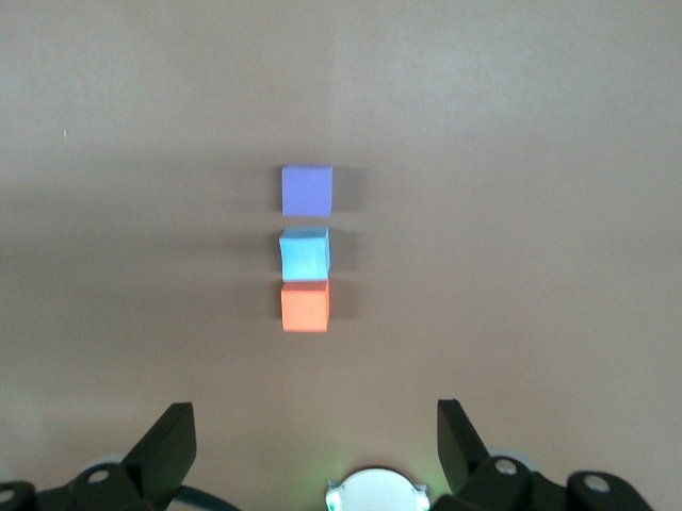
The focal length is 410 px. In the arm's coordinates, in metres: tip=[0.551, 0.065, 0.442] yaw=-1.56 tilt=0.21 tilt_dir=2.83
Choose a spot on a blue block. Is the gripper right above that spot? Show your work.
Blue block: at (304, 245)
Going straight down, the gripper lands at: (354, 200)
Error right in the picture ≈ -0.066 m
Error up in the picture ≈ -0.051 m
Picture right, in the arm's axes = (cos(yaw), sin(yaw)) = (cos(-1.56), sin(-1.56)) = (0.011, -1.000)
Picture up, in the arm's axes = (-sin(yaw), cos(yaw)) = (1.000, 0.011)
Move = error right · picture right + error up · picture up = -0.066 · (0.011, -1.000) + (-0.051) · (1.000, 0.011) = (-0.052, 0.065) m
Goal = tip + move = (0.551, 0.065) + (-0.052, 0.065) = (0.499, 0.130) m
Length of the move = √((-0.052)² + 0.065²) = 0.083 m
Lined up (within 0.02 m)? 0.083 ≥ 0.02, so no
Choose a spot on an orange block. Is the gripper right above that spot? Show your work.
Orange block: at (304, 298)
Going straight down, the gripper lands at: (354, 200)
Error right in the picture ≈ -0.068 m
Error up in the picture ≈ -0.128 m
Picture right, in the arm's axes = (cos(yaw), sin(yaw)) = (cos(-1.56), sin(-1.56)) = (0.011, -1.000)
Picture up, in the arm's axes = (-sin(yaw), cos(yaw)) = (1.000, 0.011)
Move = error right · picture right + error up · picture up = -0.068 · (0.011, -1.000) + (-0.128) · (1.000, 0.011) = (-0.129, 0.067) m
Goal = tip + move = (0.551, 0.065) + (-0.129, 0.067) = (0.422, 0.132) m
Length of the move = √((-0.129)² + 0.067²) = 0.145 m
Lined up (within 0.02 m)? 0.145 ≥ 0.02, so no
